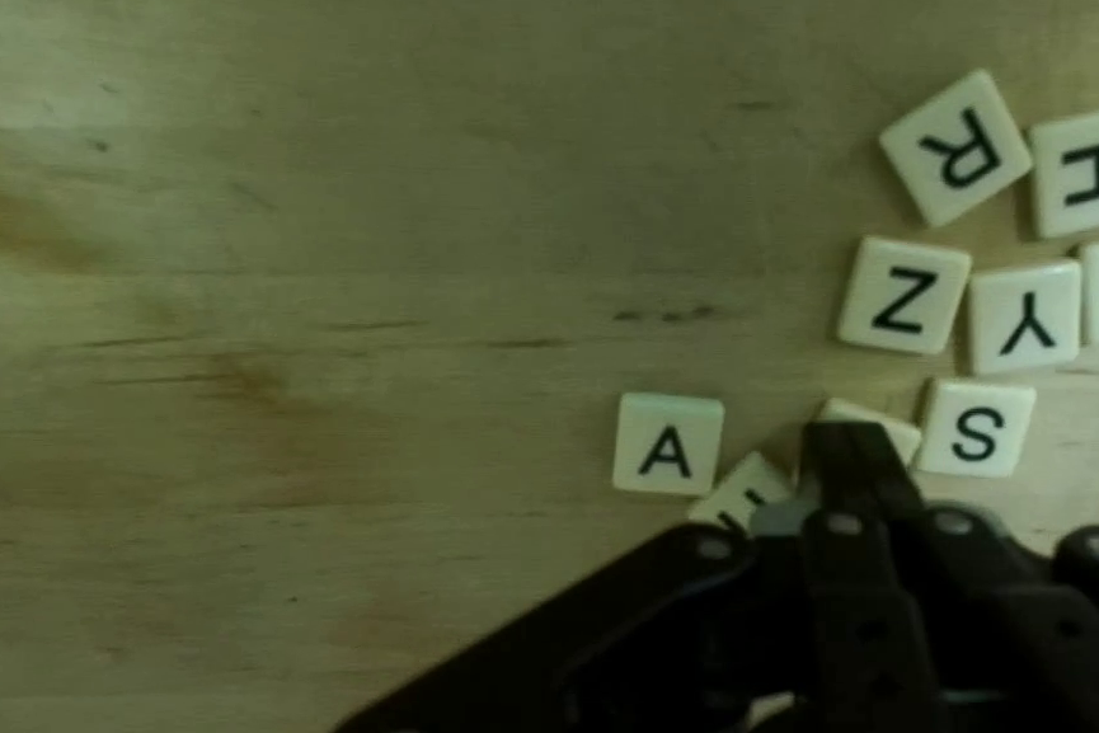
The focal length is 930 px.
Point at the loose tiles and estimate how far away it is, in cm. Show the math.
Position in the image: (905, 294)
Edges: (849, 284), (957, 311)
Apparent size = √((957 - 849)² + (311 - 284)²) = 111 px
True size ≈ 2.0 cm
Distance from the camera = focal length · true size / apparent size = 930 · 2.0 / 111 = 16.8 cm
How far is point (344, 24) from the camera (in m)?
0.141
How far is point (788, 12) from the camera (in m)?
0.142
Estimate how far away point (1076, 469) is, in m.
0.181
